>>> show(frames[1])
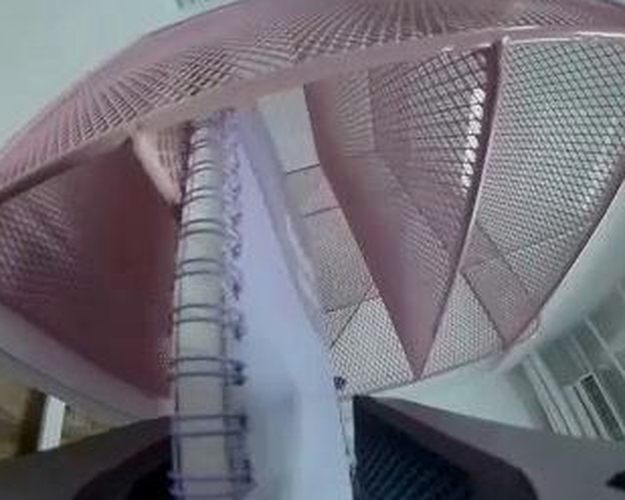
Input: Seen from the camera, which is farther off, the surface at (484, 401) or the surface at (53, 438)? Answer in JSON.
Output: {"value": "surface at (484, 401)"}
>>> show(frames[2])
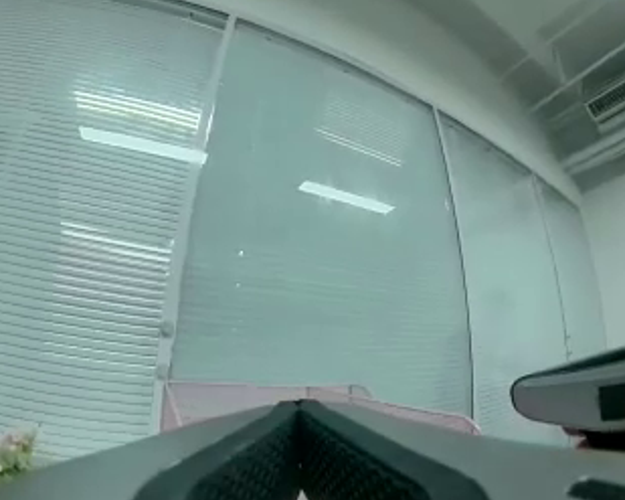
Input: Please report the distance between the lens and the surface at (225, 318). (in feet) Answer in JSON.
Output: {"value_ft": 2.4}
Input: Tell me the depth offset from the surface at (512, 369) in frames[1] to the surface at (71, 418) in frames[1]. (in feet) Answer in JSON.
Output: {"value_ft": -6.2}
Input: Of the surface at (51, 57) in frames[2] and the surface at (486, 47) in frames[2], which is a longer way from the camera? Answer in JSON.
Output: {"value": "surface at (486, 47) in frames[2]"}
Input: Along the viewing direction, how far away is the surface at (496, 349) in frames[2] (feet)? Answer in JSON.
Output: {"value_ft": 3.8}
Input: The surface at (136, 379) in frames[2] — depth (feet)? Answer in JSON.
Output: {"value_ft": 1.9}
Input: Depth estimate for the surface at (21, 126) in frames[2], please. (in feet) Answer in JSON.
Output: {"value_ft": 1.9}
